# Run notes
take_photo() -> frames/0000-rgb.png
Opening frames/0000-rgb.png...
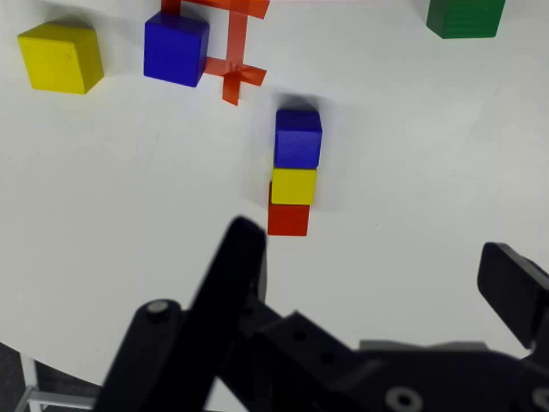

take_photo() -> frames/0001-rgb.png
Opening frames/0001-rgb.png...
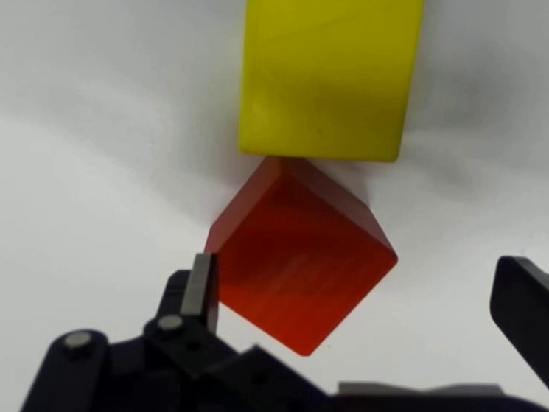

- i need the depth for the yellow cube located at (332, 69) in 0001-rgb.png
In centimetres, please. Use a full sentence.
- The estimated depth of the yellow cube located at (332, 69) in 0001-rgb.png from the camera is 14.7 centimeters.
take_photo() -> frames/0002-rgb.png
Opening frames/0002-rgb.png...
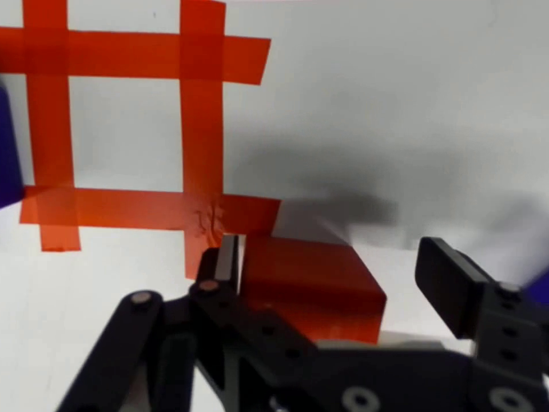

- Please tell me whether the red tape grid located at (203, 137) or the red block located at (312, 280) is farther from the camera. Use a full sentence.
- When the red tape grid located at (203, 137) and the red block located at (312, 280) are compared by camera distance, the farther is the red tape grid.
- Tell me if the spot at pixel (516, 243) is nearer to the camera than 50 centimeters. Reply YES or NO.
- YES
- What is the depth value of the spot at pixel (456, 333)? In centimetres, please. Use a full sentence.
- The z-distance from the camera to the spot at pixel (456, 333) is 13.9 centimeters.
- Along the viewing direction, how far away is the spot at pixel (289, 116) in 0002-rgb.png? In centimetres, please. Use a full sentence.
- From the lens, the spot at pixel (289, 116) in 0002-rgb.png is about 16.7 centimeters away.
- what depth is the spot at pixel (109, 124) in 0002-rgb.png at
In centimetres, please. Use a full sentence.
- From the lens, the spot at pixel (109, 124) in 0002-rgb.png is about 16.4 centimeters away.
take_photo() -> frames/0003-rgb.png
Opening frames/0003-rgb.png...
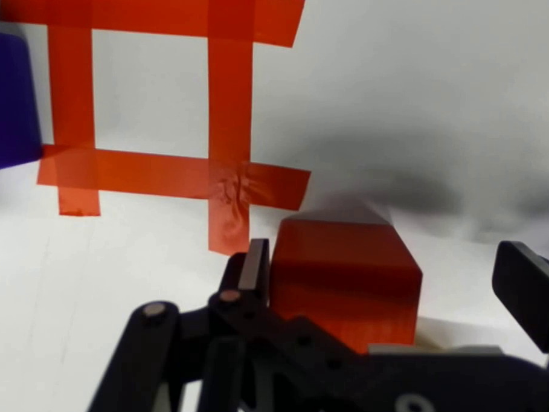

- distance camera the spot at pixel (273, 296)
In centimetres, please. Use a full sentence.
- The spot at pixel (273, 296) has a depth from the camera of 14.2 centimeters.
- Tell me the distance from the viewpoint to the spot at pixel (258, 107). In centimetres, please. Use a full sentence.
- From the lens, the spot at pixel (258, 107) is about 17.0 centimeters away.
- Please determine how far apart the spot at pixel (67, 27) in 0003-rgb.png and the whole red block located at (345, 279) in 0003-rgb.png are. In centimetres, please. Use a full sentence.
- The direct distance between the spot at pixel (67, 27) in 0003-rgb.png and the whole red block located at (345, 279) in 0003-rgb.png works out to 14.6 centimeters.
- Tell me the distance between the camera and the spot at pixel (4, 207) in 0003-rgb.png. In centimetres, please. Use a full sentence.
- The distance between the lens and the spot at pixel (4, 207) in 0003-rgb.png is 19.3 centimeters.
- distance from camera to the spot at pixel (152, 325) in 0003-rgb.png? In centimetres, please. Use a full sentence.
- The spot at pixel (152, 325) in 0003-rgb.png has a depth from the camera of 10.6 centimeters.
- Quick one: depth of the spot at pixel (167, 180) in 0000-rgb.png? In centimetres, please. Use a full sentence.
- Along the camera's viewing axis, the spot at pixel (167, 180) in 0000-rgb.png is 50.7 centimeters out.
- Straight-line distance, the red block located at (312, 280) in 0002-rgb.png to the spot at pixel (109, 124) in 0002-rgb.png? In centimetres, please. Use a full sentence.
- The direct distance between the red block located at (312, 280) in 0002-rgb.png and the spot at pixel (109, 124) in 0002-rgb.png works out to 10.7 centimeters.
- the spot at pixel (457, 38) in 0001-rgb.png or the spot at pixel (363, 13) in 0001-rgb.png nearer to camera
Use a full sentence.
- The nearer to the camera, of the spot at pixel (457, 38) in 0001-rgb.png and the spot at pixel (363, 13) in 0001-rgb.png, is the spot at pixel (363, 13) in 0001-rgb.png.
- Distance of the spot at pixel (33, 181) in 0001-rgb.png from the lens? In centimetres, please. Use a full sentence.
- The distance between the lens and the spot at pixel (33, 181) in 0001-rgb.png is 20.8 centimeters.
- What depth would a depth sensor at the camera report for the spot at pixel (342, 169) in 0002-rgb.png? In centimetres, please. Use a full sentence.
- Relative to the camera, the spot at pixel (342, 169) in 0002-rgb.png sits at a depth of 17.3 centimeters.
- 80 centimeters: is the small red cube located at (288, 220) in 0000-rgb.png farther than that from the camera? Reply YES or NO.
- NO
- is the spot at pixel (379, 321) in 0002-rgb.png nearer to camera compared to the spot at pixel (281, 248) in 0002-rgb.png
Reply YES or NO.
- YES
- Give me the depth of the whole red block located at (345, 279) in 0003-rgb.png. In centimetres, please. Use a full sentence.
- The depth of the whole red block located at (345, 279) in 0003-rgb.png is 13.6 centimeters.
